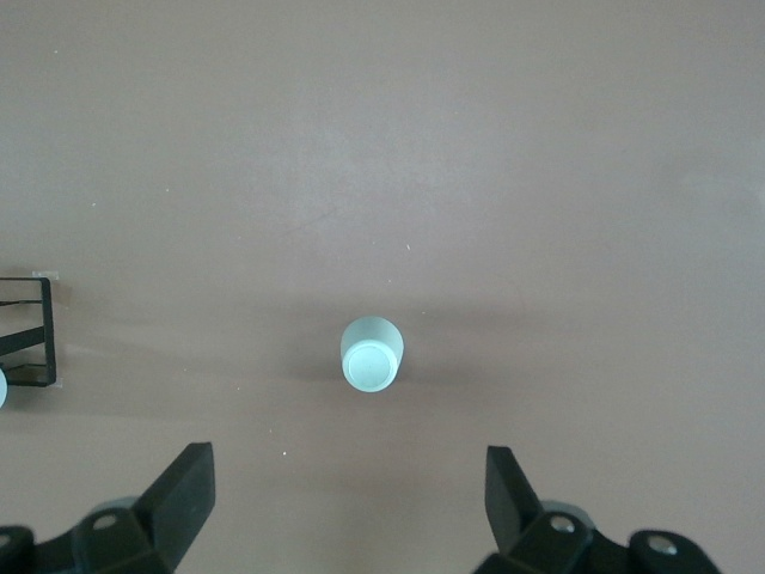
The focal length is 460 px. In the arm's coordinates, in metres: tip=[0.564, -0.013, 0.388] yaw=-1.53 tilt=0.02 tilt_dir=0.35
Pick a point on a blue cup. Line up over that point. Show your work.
Blue cup: at (373, 341)
Going straight down, the gripper lands at: (375, 306)
Offset right in the image ≈ -0.001 m
Offset up in the image ≈ -0.025 m
Image right, in the arm's axes = (cos(yaw), sin(yaw)) = (cos(-1.53), sin(-1.53)) = (0.041, -0.999)
Image up, in the arm's axes = (-sin(yaw), cos(yaw)) = (0.999, 0.041)
Move = offset right × image right + offset up × image up = -0.001 × (0.041, -0.999) + (-0.025) × (0.999, 0.041) = (-0.025, 0.000) m
Target = tip + move = (0.564, -0.013) + (-0.025, 0.000) = (0.539, -0.013) m
Distance to move = √((-0.025)² + 0.000²) = 0.025 m
Lined up already (within 0.02 m)? 0.025 ≥ 0.02, so no
